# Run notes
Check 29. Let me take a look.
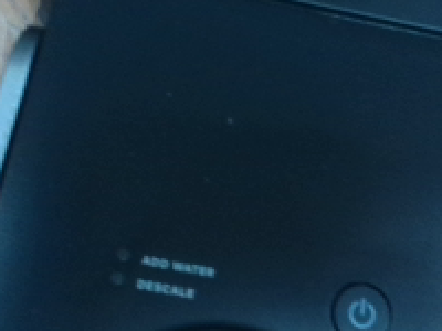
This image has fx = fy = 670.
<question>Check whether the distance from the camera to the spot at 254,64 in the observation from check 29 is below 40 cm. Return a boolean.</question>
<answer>true</answer>
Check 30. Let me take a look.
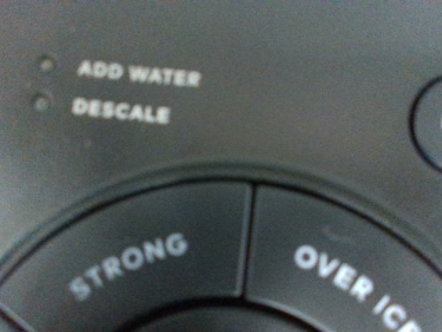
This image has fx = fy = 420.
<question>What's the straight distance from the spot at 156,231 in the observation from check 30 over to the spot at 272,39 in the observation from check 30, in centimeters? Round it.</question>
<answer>Around 3 cm, point to point.</answer>
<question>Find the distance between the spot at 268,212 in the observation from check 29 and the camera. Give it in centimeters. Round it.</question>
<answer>Somewhere near 14 cm.</answer>
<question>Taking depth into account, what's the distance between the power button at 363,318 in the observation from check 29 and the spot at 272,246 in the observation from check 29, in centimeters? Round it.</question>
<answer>Roughly 2 cm in a straight line.</answer>
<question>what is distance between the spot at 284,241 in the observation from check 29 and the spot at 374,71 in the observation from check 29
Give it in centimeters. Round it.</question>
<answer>4 cm or so.</answer>
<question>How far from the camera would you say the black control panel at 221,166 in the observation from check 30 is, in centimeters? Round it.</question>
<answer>Somewhere near 5 cm.</answer>
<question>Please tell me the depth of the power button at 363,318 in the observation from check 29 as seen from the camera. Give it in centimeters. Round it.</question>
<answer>Roughly 14 cm.</answer>
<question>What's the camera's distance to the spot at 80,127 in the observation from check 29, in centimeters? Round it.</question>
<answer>That's 14 cm.</answer>
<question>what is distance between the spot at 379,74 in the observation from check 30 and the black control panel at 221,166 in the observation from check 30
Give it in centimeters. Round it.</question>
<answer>The distance is about 2 cm.</answer>
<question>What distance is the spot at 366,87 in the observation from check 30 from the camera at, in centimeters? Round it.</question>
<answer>Estimated at 5 cm.</answer>
